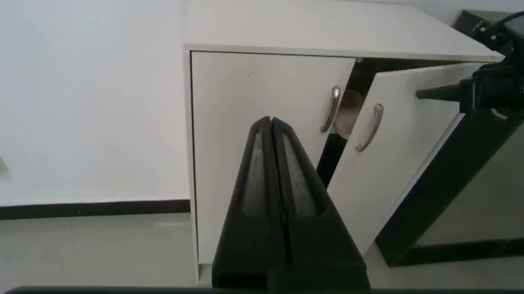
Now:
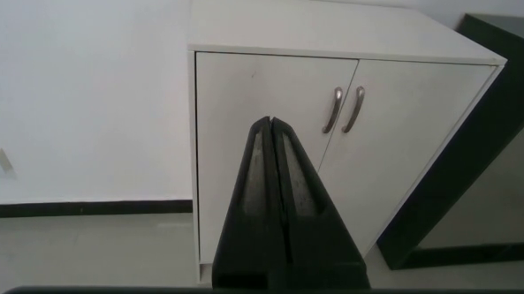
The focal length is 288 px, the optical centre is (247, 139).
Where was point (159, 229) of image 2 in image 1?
[157, 229]
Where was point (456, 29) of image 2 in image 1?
[453, 26]
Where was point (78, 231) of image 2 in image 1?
[75, 233]
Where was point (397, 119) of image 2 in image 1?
[395, 117]
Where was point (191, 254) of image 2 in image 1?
[189, 255]
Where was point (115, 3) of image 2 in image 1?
[109, 1]
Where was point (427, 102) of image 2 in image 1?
[425, 100]
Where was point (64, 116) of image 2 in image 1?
[59, 116]
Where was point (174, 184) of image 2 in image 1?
[172, 184]
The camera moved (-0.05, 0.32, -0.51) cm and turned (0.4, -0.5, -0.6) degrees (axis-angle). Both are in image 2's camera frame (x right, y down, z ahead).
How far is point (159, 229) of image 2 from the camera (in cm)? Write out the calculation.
Same point in image 1: (157, 229)
Lens distortion: small
Without the rotation = (157, 229) rotated by (-0.4, 0.5, 0.6) degrees = (159, 230)
Shift in y = 230 - 229 = 1 px, too small to triangulate
Estimated depth ~ 107.7 cm
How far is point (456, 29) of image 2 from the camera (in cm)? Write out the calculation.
Same point in image 1: (453, 26)
Lens distortion: small
Without the rotation = (453, 26) rotated by (-0.4, 0.5, 0.6) degrees = (457, 30)
Shift in x = 457 - 456 = 1 px, too small to triangulate
Estimated depth ~ 77.2 cm
